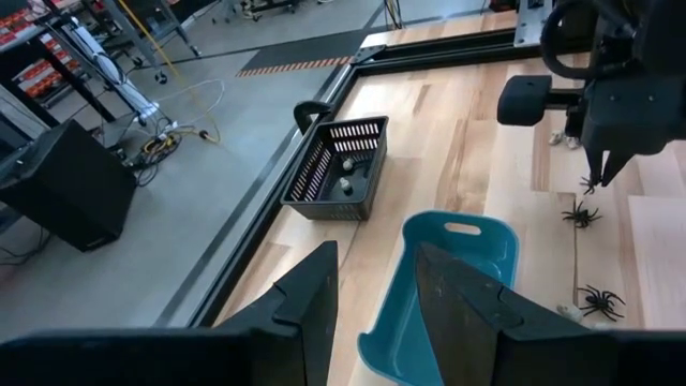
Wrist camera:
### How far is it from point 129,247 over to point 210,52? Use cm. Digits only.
281.9

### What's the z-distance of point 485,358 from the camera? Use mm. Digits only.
64

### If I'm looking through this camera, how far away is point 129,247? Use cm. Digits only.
202.6

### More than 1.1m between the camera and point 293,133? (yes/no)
yes

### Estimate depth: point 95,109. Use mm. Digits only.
3118

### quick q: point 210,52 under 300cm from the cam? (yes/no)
no

